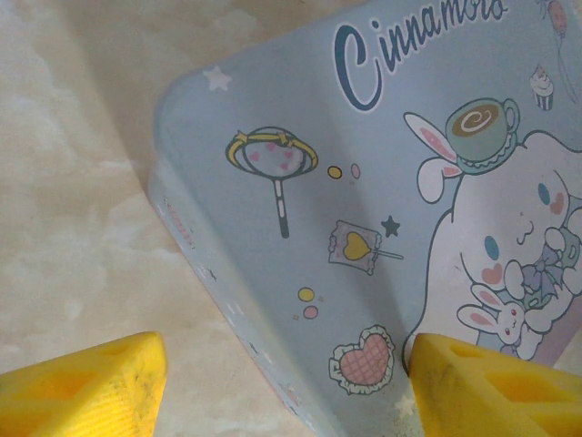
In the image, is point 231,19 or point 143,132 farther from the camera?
point 231,19

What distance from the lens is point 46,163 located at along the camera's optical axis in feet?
0.424

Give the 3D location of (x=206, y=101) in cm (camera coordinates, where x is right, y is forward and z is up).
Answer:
(-1.7, 7.8, 2.6)

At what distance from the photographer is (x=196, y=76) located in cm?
7.8

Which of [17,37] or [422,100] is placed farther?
[17,37]

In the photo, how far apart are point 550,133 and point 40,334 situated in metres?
0.195

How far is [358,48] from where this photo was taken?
9.7cm

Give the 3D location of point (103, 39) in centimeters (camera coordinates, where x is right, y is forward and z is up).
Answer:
(-7.3, 14.2, 7.3)

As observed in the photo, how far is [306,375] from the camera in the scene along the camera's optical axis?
8.2 centimetres

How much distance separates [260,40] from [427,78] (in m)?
0.095

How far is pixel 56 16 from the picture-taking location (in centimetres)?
13.6

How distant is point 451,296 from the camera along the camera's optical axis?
101mm

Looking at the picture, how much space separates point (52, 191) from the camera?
0.423ft

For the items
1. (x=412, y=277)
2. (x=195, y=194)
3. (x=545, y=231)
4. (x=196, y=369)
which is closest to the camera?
(x=195, y=194)

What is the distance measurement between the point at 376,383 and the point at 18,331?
0.386ft

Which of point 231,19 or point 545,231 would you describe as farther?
point 231,19

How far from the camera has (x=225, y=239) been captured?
0.077 m

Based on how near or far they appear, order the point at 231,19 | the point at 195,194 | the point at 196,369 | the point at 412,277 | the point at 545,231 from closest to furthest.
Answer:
1. the point at 195,194
2. the point at 412,277
3. the point at 545,231
4. the point at 196,369
5. the point at 231,19

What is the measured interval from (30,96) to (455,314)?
0.530ft

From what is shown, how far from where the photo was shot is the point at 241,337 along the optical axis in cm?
14.3

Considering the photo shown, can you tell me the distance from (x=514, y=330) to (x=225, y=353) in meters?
0.105

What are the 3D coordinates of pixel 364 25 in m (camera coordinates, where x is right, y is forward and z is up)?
(0.022, 0.098, 0.054)

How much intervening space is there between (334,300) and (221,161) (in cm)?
4.2
